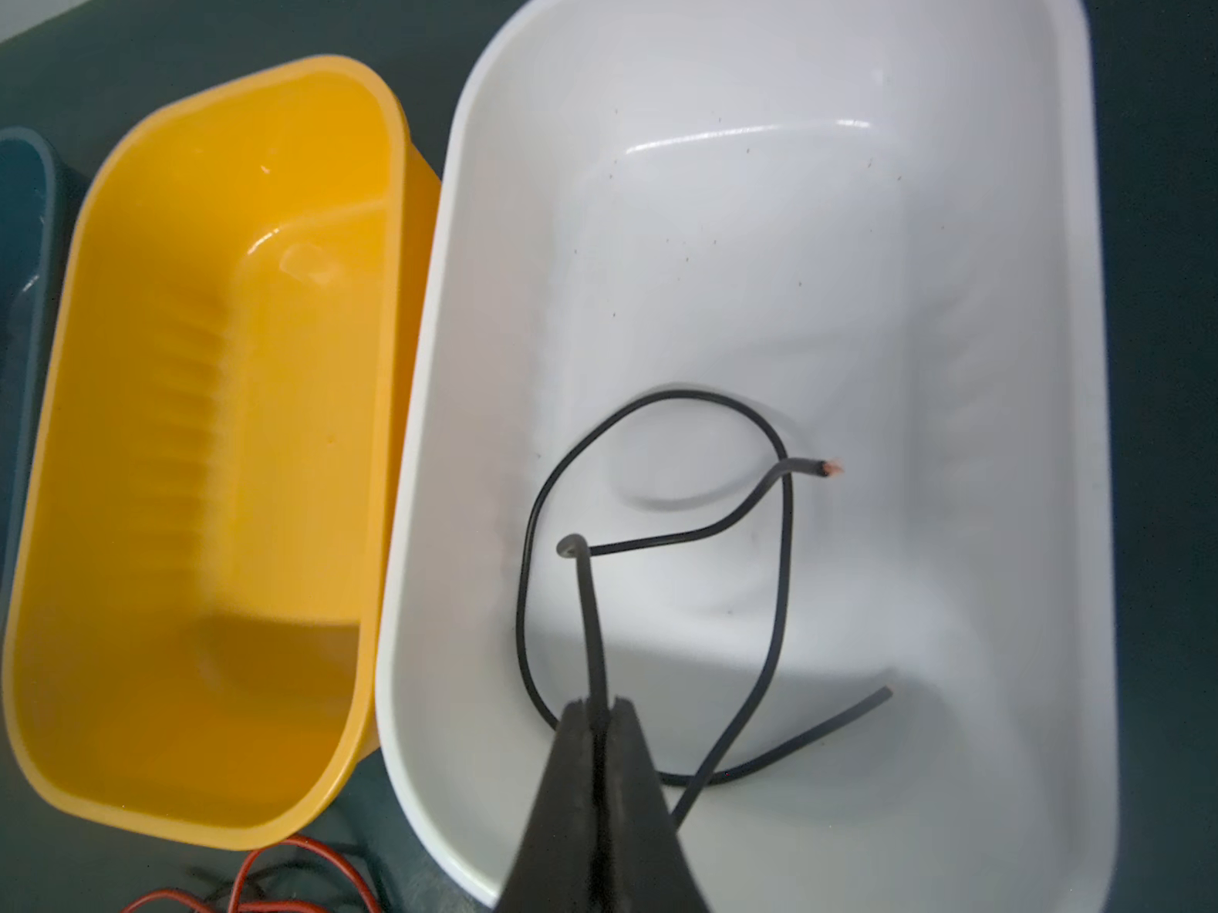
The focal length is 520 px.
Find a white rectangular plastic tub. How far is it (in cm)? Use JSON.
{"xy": [771, 194], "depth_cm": 19.8}
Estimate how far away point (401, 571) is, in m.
0.150
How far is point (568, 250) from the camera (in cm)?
21.6
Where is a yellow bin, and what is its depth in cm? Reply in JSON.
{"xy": [190, 645], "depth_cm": 23.4}
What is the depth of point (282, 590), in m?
0.239
